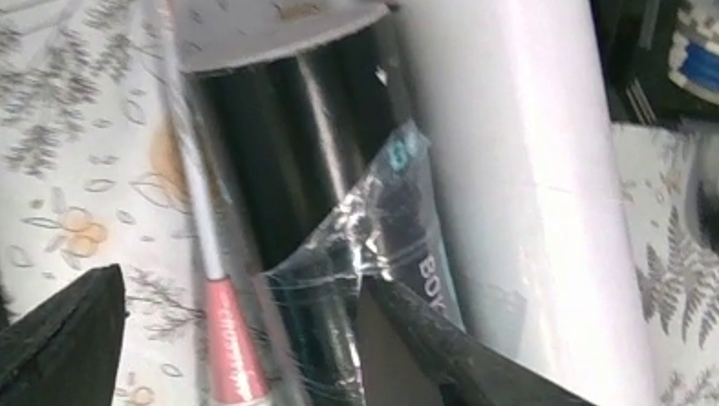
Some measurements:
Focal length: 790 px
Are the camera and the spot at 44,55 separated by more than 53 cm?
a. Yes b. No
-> b
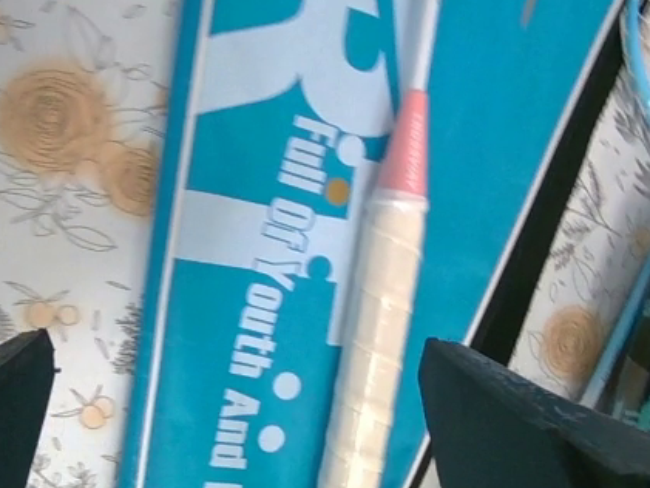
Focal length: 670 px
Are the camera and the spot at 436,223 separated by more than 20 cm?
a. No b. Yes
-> b
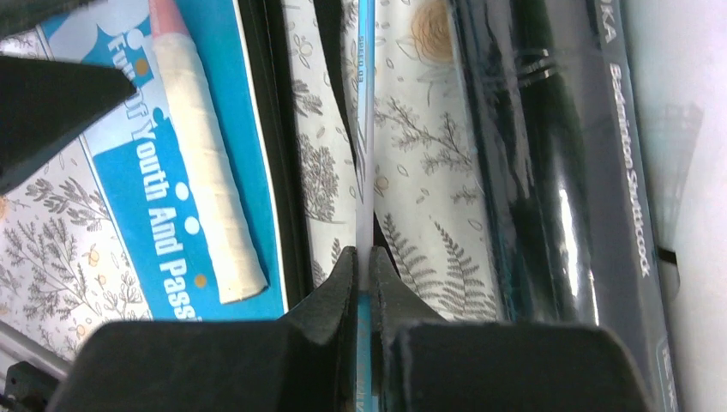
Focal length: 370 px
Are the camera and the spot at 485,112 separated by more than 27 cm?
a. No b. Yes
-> a
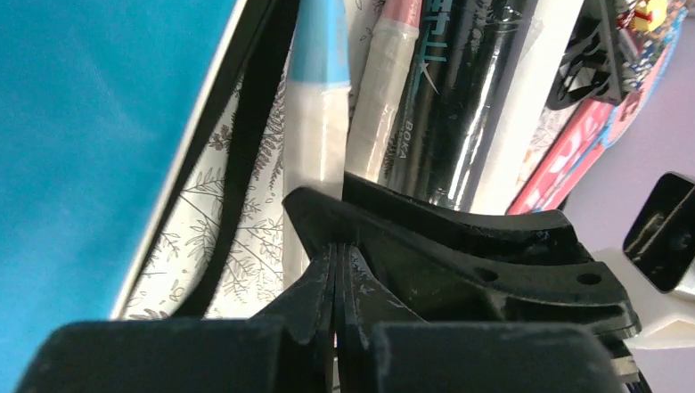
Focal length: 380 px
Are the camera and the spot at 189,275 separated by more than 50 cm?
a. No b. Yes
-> a
